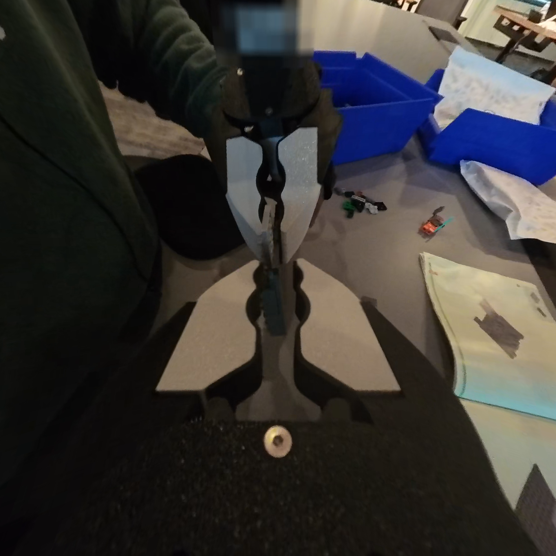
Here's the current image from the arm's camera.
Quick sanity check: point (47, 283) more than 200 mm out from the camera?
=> No
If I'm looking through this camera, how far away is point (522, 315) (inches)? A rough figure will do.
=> 12 in
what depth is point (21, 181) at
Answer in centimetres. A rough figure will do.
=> 12 cm
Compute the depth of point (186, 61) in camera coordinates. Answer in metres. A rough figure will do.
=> 0.25 m
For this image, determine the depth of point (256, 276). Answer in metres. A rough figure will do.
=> 0.11 m
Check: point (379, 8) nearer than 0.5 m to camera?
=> No
